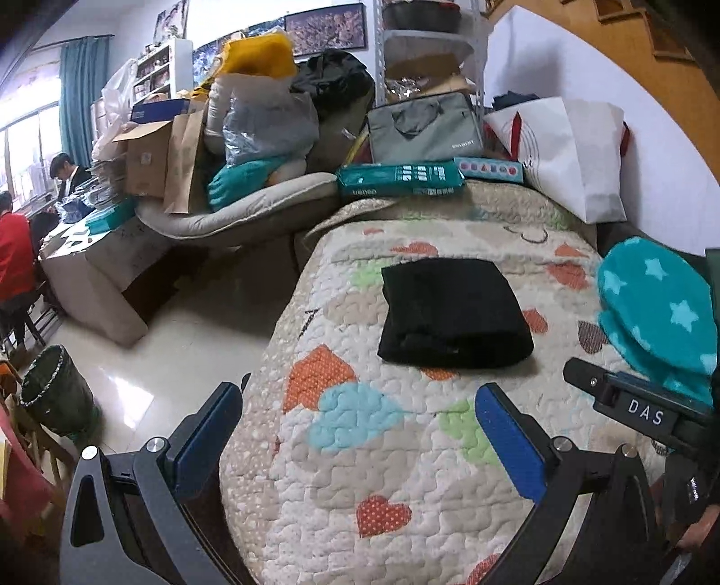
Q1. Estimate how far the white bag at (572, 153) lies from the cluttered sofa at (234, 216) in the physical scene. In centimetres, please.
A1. The distance is about 88.4 cm.

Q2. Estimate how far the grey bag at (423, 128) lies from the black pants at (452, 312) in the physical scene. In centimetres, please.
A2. The distance is about 76.5 cm.

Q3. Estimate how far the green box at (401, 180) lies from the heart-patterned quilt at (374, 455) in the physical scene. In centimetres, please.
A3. The distance is about 62.4 cm.

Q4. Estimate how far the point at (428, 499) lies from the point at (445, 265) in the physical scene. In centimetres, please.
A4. The distance is about 29.8 cm.

